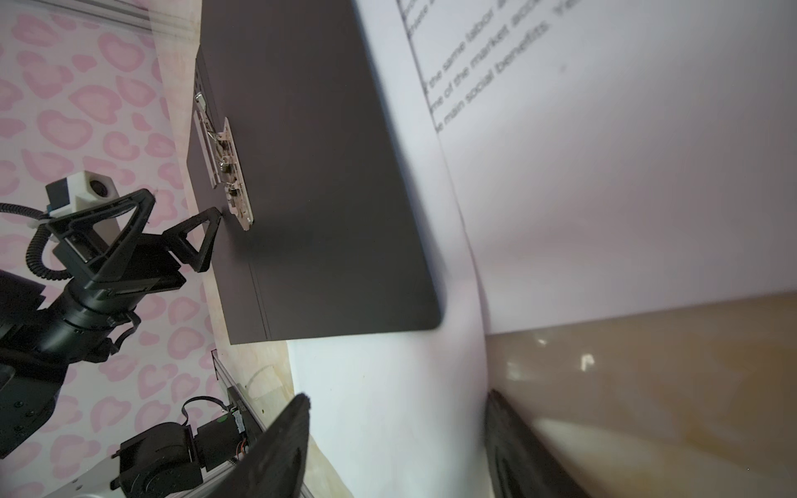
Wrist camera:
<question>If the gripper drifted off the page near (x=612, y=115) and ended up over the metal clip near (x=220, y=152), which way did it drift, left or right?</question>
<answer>left</answer>
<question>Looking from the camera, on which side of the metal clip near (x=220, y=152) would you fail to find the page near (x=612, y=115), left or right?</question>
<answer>left</answer>
